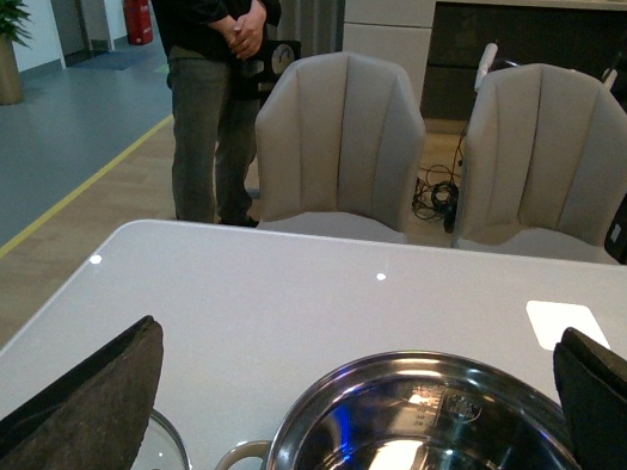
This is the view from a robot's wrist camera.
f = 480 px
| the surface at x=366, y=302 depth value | 2.2 ft |
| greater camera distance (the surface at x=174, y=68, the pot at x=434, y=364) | The surface at x=174, y=68 |
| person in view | Yes |
